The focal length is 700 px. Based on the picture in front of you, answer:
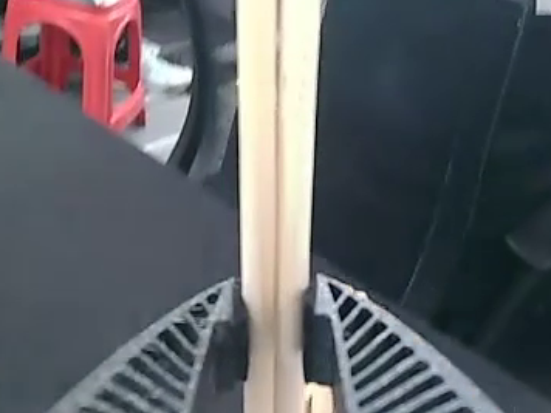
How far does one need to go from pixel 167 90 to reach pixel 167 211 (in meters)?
1.194

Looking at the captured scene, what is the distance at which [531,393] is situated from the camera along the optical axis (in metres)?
0.436

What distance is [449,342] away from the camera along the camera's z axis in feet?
1.509

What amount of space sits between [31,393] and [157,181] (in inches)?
7.95

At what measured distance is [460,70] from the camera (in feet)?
1.890

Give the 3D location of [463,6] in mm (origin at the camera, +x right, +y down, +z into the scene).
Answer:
(148, -158, 542)

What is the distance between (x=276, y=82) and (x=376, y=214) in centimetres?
60.4

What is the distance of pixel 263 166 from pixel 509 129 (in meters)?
0.576

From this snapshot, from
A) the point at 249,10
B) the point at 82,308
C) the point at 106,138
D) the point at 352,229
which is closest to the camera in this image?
the point at 249,10

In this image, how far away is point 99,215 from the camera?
0.511 metres

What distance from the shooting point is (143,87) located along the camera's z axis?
1526 mm

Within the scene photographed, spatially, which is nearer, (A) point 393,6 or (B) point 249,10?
(B) point 249,10

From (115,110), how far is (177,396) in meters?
1.379

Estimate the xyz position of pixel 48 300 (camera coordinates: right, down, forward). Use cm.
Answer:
(-13.8, 5.7, 44.4)

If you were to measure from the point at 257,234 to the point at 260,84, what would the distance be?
0.090 feet

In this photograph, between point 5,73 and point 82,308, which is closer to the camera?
point 82,308

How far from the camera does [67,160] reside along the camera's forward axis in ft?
1.823

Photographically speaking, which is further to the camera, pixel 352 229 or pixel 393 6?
pixel 352 229

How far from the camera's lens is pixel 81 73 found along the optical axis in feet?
4.813

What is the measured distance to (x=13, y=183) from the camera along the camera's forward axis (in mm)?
525

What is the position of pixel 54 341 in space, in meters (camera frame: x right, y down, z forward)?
(-0.127, 0.078, 0.421)

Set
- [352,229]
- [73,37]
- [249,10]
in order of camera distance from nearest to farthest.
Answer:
[249,10], [352,229], [73,37]

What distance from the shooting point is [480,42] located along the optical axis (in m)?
0.550
